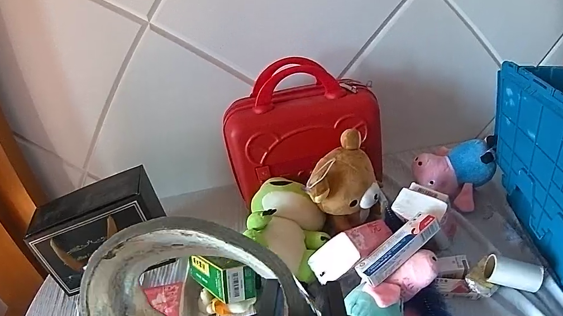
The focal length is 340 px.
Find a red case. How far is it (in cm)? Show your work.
Location: (300, 139)
Edge pixels: (223, 136), (380, 110)
Size in pixels = √((380 − 223)² + (136 − 110)²) = 159 px
Physical size ≈ 29.1 cm
Depth = focal length × physical size ÷ size in pixels = 340 × 29.1 ÷ 159 = 62.2 cm
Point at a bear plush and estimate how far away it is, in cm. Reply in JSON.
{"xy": [344, 183], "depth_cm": 53.6}
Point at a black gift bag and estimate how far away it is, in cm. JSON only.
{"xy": [94, 217], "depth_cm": 53.9}
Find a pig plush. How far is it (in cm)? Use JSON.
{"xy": [457, 166], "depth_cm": 62.0}
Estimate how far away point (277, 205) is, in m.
0.579
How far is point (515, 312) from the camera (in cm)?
45.0
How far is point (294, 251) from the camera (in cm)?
54.7
